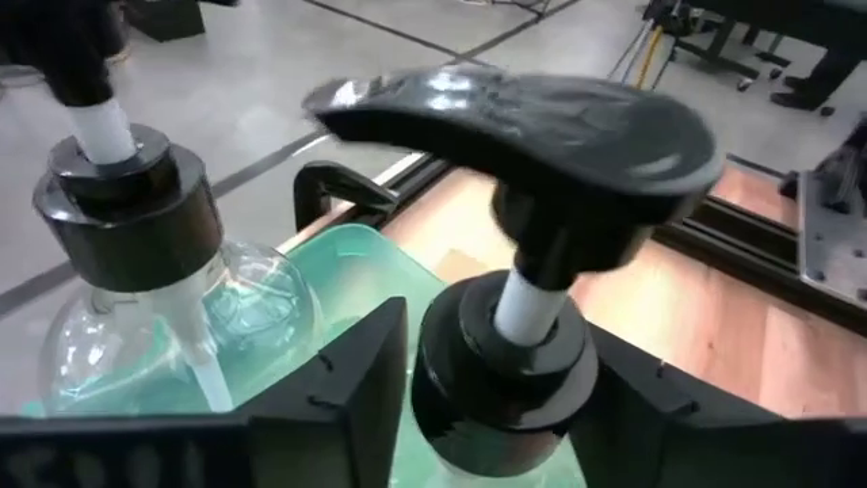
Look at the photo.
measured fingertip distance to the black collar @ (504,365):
3.7 cm
